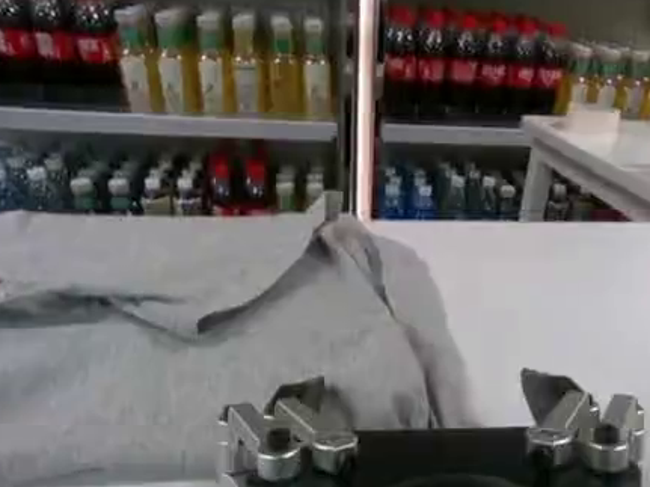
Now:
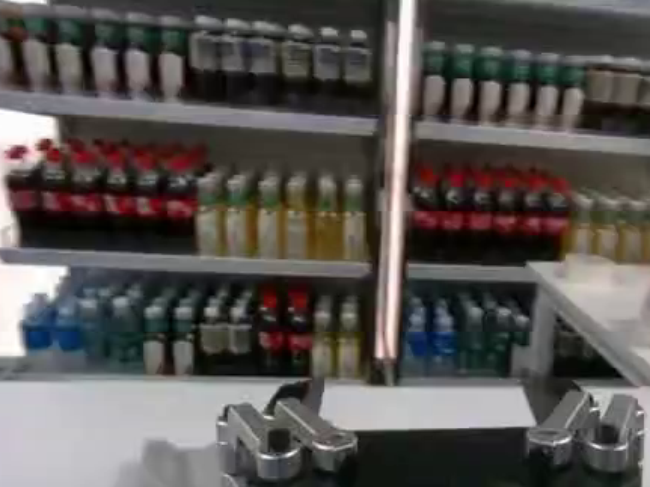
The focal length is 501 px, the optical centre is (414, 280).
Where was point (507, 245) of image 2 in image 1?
[495, 100]
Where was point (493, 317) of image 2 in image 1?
[477, 187]
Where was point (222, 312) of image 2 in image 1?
[165, 185]
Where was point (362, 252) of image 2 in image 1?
[327, 108]
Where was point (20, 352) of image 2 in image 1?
out of view
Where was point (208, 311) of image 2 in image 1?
[149, 183]
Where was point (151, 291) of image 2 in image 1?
[75, 161]
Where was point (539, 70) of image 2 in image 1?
out of view
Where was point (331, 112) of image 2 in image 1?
out of view
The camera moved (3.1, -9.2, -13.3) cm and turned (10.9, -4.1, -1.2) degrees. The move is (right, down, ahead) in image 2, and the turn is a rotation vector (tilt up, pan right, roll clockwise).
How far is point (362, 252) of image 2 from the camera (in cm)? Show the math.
Same point in image 1: (327, 108)
Lens distortion: small
Without the rotation = (327, 108) rotated by (-10.9, 4.1, 1.2) degrees = (369, 209)
Disparity in y = 209 - 252 = -43 px
Pixels from centre = 209 - 280 = -71 px
Depth = (focal length · move down - pixels from centre · move ahead) / disparity = (501 · (-9.2) - (-71) · (-13.3)) / (-43) = (-4609.2 - 944.3) / (-43) = -5553.5 / (-43) = 129.2 cm
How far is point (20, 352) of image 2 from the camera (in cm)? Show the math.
Same point in image 1: out of view, so can't triangulate
Depth by eye ≈ 190.7 cm
